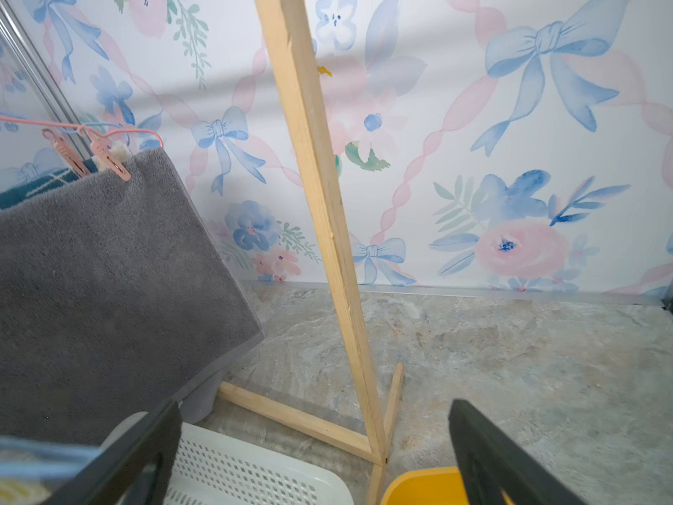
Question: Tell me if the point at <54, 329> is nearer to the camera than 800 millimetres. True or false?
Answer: true

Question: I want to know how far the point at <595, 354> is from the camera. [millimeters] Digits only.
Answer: 466

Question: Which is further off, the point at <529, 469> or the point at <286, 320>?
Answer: point at <286, 320>

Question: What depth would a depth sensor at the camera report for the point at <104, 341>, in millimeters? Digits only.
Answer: 420

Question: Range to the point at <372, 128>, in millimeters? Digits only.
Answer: 510

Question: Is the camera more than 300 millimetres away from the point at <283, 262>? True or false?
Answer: true

